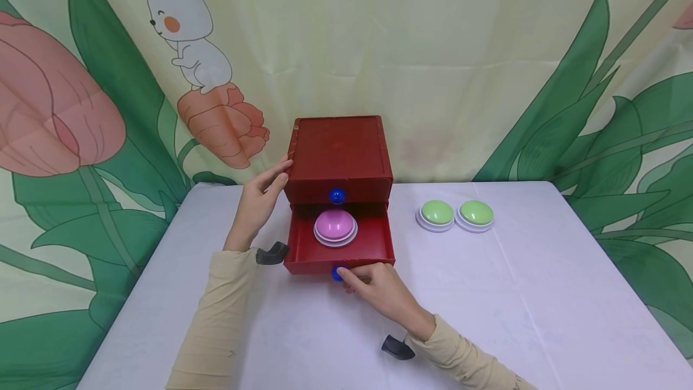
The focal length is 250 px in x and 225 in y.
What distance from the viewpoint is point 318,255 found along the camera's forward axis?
1.584ft

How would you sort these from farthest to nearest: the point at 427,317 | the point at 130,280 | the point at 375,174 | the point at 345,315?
the point at 130,280
the point at 345,315
the point at 375,174
the point at 427,317

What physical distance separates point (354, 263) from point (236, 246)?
7.34 inches

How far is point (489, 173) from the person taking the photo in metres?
0.70

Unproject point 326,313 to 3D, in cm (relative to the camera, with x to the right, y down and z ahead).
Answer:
(-3.2, 24.9, 48.2)

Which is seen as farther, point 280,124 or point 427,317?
point 280,124

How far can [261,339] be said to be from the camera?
45.6 cm

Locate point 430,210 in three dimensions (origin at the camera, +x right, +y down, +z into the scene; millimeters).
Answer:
(211, 41, 609)

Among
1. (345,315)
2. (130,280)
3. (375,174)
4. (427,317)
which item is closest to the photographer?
(427,317)

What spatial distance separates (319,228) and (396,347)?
24.4cm

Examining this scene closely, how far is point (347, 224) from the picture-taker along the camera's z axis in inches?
19.09

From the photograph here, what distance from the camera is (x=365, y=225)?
1.707ft

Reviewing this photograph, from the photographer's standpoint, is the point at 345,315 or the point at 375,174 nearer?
the point at 375,174

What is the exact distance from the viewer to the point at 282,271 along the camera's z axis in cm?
54.0

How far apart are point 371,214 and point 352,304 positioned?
0.20 metres

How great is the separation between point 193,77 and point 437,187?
24.55 inches

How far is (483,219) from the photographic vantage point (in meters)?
0.59

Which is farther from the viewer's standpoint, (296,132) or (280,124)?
(280,124)

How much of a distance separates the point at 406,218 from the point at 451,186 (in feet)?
0.60

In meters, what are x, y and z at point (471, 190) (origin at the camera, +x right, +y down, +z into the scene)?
(0.342, -0.013, 0.675)

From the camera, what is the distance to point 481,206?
1.966ft

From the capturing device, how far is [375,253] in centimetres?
49.9

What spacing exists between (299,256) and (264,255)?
0.325ft
